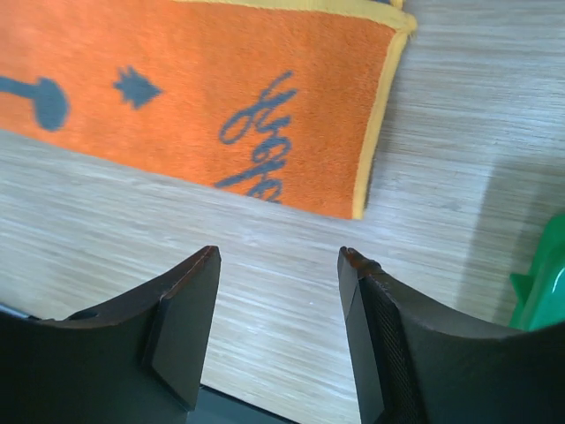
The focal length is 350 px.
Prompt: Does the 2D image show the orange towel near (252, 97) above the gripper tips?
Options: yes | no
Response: yes

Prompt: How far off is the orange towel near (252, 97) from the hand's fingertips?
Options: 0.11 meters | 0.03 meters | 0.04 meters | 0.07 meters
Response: 0.11 meters

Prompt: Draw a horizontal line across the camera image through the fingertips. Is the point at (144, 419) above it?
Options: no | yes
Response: no

